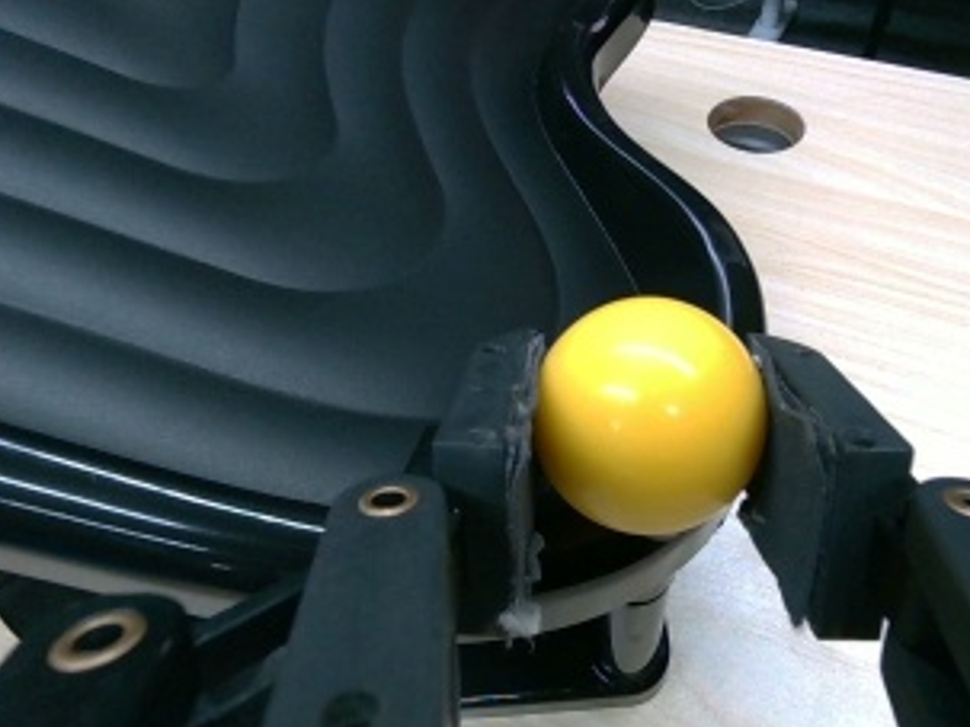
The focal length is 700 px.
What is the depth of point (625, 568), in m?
0.101
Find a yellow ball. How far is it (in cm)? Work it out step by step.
Location: (651, 417)
Opposite edges: (651, 299), (651, 533)
Size in the image = 533 − 299 = 234 px
True size ≈ 3.1 cm
Distance from the camera = focal length × true size / size in the image = 700 × 3.1 / 234 = 9.3 cm
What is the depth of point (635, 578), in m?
0.103
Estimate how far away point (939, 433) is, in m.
0.246
